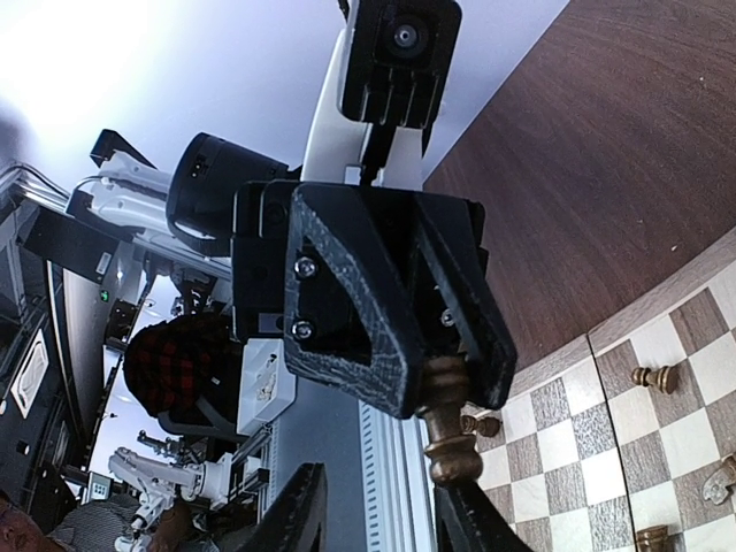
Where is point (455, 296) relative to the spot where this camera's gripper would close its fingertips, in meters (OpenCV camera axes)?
(0.018, -0.049, 0.000)

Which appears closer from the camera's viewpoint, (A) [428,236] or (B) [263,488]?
(A) [428,236]

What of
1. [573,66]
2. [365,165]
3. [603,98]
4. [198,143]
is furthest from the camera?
[573,66]

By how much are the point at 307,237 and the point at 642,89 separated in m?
0.342

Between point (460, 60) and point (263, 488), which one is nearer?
point (460, 60)

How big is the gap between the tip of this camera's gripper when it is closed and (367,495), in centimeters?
39.0

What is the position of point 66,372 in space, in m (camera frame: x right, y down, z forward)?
(-3.835, 1.235, 3.708)

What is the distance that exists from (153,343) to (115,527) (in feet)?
2.150

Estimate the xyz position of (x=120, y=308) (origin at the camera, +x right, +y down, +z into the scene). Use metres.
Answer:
(-3.274, 0.463, 4.301)

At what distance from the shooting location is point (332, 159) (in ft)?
0.491

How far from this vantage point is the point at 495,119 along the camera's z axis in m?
0.475

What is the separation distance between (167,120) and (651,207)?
64.4 centimetres

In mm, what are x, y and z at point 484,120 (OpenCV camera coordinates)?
(153, -210, 495)

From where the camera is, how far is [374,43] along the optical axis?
109mm

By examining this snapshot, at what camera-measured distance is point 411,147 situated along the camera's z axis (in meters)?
0.149

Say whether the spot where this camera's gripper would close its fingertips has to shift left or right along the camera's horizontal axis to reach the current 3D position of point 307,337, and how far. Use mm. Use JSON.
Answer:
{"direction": "left", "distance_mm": 23}

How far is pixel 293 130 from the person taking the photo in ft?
1.874

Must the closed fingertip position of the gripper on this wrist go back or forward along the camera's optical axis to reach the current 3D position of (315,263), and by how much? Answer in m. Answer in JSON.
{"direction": "forward", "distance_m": 0.027}

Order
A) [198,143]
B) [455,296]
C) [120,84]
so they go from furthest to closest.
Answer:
[120,84] → [198,143] → [455,296]

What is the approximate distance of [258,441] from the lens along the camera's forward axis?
32.54 inches

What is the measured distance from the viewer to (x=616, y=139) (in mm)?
286

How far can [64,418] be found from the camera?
12.246 ft

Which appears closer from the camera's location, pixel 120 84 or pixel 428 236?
pixel 428 236

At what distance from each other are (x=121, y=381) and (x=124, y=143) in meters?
3.291

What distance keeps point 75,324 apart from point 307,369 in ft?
17.008

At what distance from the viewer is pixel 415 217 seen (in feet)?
0.406

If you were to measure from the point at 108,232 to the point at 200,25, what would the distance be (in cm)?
31.3
